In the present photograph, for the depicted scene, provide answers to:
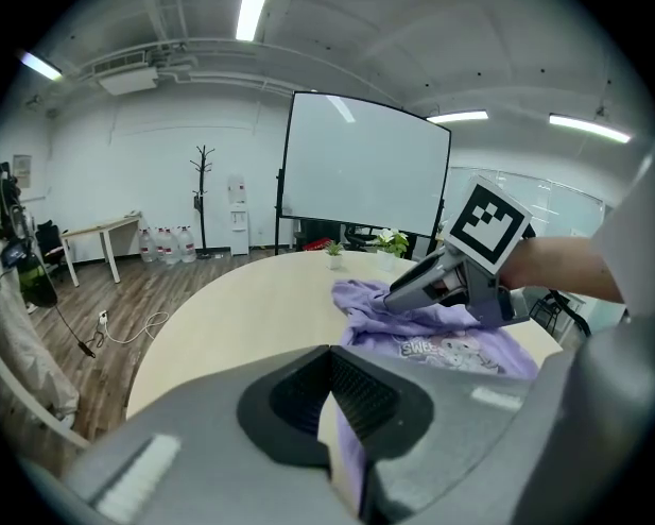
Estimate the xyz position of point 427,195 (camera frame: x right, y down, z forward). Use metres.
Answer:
(0.747, -0.512, 1.048)

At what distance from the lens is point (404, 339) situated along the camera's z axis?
0.231 m

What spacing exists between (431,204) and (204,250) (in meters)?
3.045

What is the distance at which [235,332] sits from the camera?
213 mm

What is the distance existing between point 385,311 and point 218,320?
0.910ft

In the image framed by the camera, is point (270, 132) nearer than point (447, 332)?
No

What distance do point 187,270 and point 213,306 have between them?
2.227 meters

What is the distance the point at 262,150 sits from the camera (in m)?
2.246

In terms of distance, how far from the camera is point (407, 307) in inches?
7.32

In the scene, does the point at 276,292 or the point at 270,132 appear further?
the point at 270,132

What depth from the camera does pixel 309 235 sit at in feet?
5.276

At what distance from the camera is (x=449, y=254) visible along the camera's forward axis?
0.478ft

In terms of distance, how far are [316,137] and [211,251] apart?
7.939ft

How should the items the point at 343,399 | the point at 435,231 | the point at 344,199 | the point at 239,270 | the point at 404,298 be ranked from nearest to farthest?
the point at 343,399 → the point at 404,298 → the point at 239,270 → the point at 344,199 → the point at 435,231

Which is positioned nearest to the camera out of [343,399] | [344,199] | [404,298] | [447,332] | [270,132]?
[343,399]

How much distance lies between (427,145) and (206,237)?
9.912ft

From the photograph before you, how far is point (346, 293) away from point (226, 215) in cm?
269.9

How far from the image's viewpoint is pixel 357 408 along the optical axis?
6.9cm

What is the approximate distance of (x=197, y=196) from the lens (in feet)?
6.356

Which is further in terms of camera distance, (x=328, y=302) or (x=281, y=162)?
(x=281, y=162)

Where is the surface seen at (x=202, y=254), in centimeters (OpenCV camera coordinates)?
(-202.6, -14.3, 221.2)

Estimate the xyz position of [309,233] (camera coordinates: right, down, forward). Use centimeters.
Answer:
(-18.2, -29.6, 160.0)

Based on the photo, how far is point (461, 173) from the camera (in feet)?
8.601
